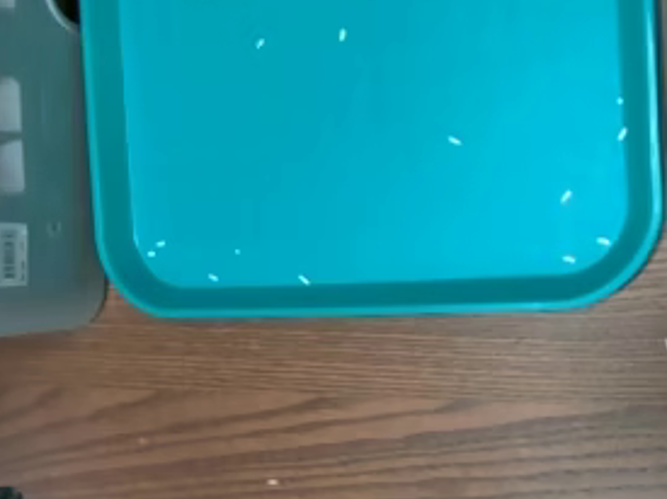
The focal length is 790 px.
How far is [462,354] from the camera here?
1.251 feet

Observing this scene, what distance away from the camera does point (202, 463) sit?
17.82 inches

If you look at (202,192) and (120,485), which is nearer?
(202,192)

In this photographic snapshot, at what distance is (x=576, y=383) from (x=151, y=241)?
9.60 inches

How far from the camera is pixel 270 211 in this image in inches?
16.50

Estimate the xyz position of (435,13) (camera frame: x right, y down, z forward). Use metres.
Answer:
(0.049, -0.113, 0.373)

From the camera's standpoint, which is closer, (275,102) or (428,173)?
(428,173)

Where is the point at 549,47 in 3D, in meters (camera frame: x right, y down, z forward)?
(0.098, -0.092, 0.350)

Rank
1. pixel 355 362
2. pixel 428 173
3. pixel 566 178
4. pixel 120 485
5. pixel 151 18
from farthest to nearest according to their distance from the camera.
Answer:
pixel 120 485 > pixel 151 18 > pixel 355 362 > pixel 428 173 > pixel 566 178

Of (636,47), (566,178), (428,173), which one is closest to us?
(636,47)

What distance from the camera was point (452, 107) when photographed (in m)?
0.372

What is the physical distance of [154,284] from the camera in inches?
17.73

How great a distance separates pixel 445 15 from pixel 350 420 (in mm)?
208

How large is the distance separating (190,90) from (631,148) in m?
0.235

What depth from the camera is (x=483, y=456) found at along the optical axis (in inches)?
14.95

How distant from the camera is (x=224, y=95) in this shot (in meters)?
0.427

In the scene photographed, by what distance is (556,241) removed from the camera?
354mm

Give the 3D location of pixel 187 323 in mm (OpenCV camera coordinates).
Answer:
(-80, 41, 452)

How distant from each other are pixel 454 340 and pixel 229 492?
0.528ft

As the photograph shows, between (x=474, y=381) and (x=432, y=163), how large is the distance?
0.354ft

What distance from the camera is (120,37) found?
17.81 inches

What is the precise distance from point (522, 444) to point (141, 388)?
0.733 feet

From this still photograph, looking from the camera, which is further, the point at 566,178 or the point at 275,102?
the point at 275,102
